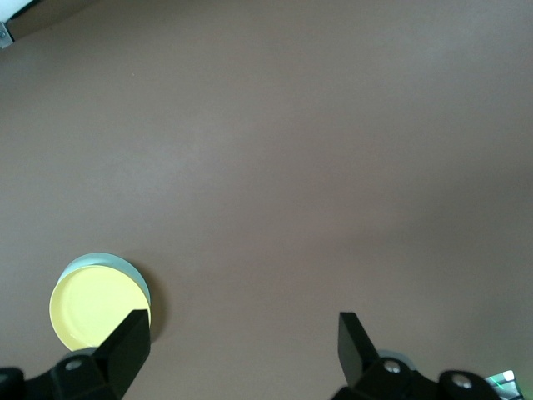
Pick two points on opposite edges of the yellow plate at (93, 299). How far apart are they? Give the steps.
Real size ≈ 17.8 cm
Edges: (53, 326), (134, 281)
Size in pixels = √((134 - 53)² + (326 - 281)²) = 93 px
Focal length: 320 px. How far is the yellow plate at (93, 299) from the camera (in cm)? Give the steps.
Distance from the camera = focal length × real size / size in pixels = 320 × 17.8 / 93 = 61.2 cm
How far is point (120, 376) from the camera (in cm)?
12.0
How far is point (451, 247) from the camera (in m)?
0.552
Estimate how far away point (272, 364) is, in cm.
60.6
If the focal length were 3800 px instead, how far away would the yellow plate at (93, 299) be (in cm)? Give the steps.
Distance from the camera = focal length × real size / size in pixels = 3800 × 17.8 / 93 = 727.3 cm
